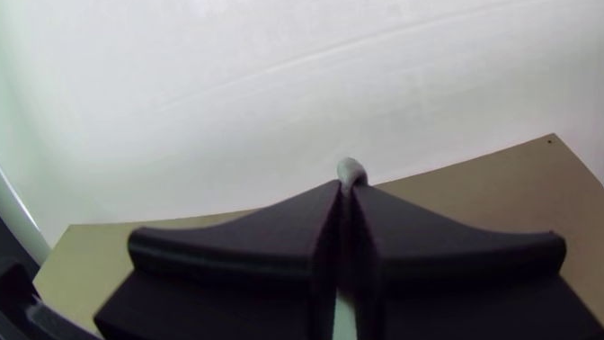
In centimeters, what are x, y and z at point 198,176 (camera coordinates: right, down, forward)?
(-19.2, 1.8, 55.3)

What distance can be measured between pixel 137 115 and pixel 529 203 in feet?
2.066

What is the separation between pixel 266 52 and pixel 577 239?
473 millimetres

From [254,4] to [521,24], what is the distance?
1.289 ft

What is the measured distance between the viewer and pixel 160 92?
46.6 cm

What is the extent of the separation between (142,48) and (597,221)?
687 mm

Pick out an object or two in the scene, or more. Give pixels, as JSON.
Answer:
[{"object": "t-shirt", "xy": [351, 171]}]

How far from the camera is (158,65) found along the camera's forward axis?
438 millimetres

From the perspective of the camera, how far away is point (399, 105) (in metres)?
0.428

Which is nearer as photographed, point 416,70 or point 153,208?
point 416,70

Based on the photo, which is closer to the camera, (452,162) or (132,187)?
(452,162)

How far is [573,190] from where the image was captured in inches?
11.38

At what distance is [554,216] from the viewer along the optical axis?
28.3 cm

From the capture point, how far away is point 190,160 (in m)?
0.536

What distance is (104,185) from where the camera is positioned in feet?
2.040

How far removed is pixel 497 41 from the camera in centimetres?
35.2

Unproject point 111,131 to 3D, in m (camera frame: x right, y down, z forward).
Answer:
(-0.381, -0.054, 0.529)

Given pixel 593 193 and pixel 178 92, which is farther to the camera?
pixel 178 92
